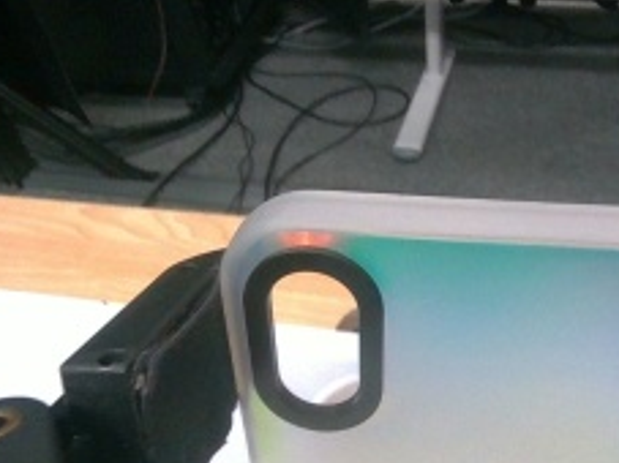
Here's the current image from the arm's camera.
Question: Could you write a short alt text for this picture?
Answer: A translucent phone case with a soft blue-green tint is held up by a black gripper, with a desk edge and tangled cables behind it.

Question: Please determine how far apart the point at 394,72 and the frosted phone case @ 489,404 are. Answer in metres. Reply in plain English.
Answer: Just about 1.71 metres.

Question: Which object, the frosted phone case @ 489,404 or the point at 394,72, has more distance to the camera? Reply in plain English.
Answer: The point at 394,72 is more distant.

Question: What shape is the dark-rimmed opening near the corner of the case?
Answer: It is a tall oval with straight sides and rounded ends.

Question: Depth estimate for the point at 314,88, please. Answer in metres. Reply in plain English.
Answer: That's 1.70 metres.

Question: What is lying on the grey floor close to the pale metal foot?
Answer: Loops of dark cable are lying on the floor next to the metal foot.

